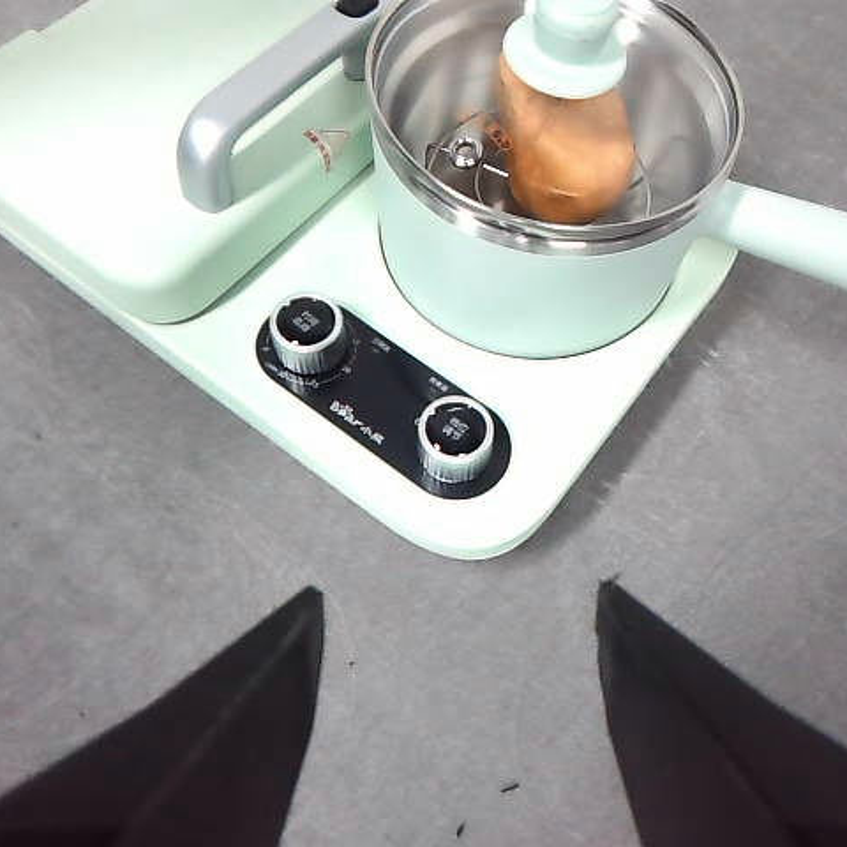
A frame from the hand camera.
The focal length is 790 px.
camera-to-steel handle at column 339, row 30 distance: 36.8 cm
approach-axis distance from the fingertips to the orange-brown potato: 24.8 cm
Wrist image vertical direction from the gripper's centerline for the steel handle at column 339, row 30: up
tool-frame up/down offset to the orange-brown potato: up by 5.4 cm
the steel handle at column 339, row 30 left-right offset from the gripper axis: left by 5.4 cm
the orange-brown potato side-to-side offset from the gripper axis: right by 4.7 cm
